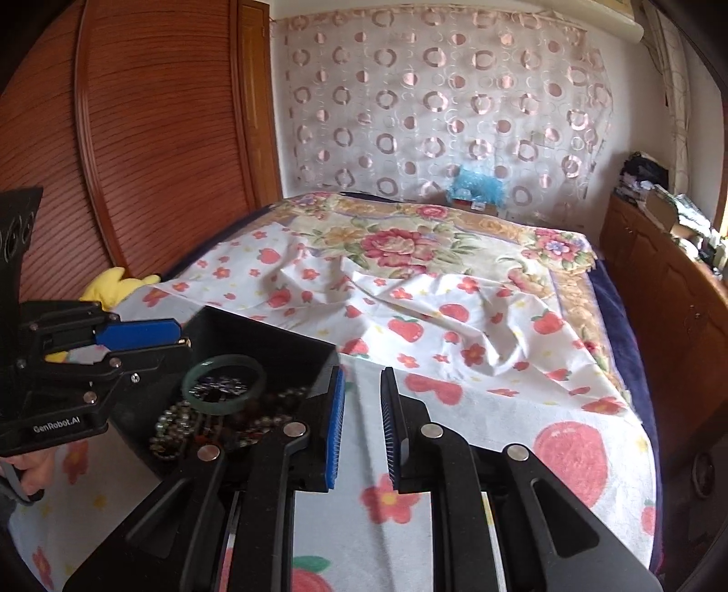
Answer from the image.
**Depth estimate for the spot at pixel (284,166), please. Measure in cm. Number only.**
201.5

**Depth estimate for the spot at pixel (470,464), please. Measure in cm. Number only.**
6.3

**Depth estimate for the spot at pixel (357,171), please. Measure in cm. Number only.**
187.4

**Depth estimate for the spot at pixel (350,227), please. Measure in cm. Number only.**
109.9

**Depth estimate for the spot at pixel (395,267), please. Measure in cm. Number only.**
85.5

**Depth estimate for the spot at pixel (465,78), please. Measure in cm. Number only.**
121.2

